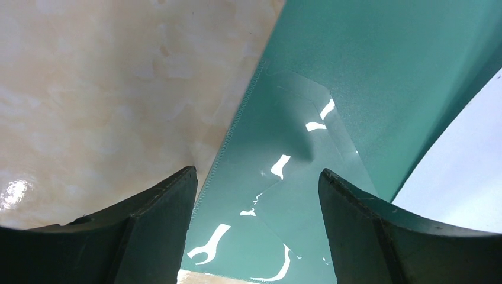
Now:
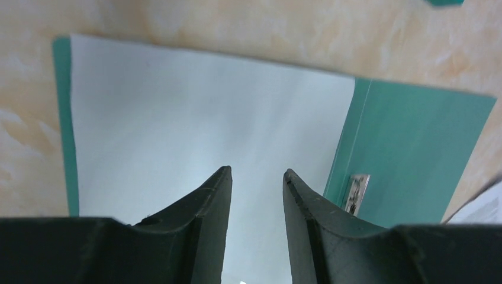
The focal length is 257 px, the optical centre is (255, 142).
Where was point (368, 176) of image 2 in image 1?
out of view
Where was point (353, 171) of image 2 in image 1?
out of view
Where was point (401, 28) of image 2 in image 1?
out of view
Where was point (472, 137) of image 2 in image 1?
out of view
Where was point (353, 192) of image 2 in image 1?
out of view
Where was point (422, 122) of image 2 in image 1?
out of view
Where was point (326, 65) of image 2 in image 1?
out of view
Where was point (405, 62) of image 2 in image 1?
out of view
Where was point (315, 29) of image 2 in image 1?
out of view
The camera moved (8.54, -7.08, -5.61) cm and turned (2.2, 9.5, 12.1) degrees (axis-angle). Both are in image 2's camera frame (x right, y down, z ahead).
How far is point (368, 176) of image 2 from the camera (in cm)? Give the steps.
Same point in image 1: out of view, so can't triangulate
Estimated depth ≈ 29.9 cm
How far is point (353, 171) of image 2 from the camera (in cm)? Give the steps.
Same point in image 1: out of view, so can't triangulate
Estimated depth ≈ 28.6 cm
